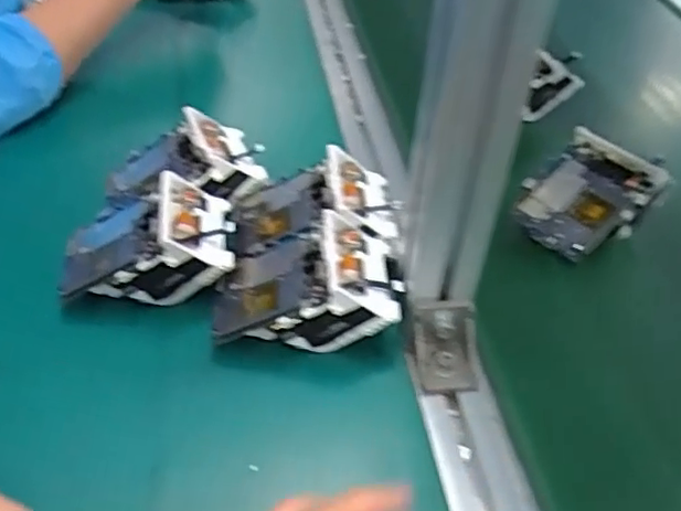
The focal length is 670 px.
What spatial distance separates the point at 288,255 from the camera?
0.437 m

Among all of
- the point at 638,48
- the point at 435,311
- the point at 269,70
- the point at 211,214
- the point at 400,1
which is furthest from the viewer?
the point at 638,48

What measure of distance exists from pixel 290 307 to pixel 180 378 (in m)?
0.088

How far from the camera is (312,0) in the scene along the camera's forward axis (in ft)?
2.941

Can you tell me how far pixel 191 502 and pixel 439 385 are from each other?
0.174 metres

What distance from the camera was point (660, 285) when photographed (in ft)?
2.217

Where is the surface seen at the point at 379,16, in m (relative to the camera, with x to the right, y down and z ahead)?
(0.064, -0.403, 1.158)

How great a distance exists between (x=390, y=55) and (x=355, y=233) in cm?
81.0

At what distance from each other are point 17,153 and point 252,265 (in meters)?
0.293

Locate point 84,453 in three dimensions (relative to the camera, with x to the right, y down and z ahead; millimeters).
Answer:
(-167, 129, 428)

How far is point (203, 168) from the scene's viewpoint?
0.490m

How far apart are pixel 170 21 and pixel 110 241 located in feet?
1.440

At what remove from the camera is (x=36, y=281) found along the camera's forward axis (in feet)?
1.692

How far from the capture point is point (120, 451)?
425 mm

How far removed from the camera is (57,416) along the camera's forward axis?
1.433 ft

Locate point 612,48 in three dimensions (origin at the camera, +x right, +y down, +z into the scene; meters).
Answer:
(0.502, -0.383, 1.283)

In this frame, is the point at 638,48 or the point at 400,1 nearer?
the point at 400,1

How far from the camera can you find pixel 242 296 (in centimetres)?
42.9

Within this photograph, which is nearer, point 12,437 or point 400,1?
point 12,437

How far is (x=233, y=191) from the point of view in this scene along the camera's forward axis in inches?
19.65

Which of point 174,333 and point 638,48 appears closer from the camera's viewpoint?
point 174,333

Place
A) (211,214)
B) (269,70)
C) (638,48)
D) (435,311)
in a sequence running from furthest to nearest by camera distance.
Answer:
(638,48), (269,70), (211,214), (435,311)

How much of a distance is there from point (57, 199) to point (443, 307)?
365mm
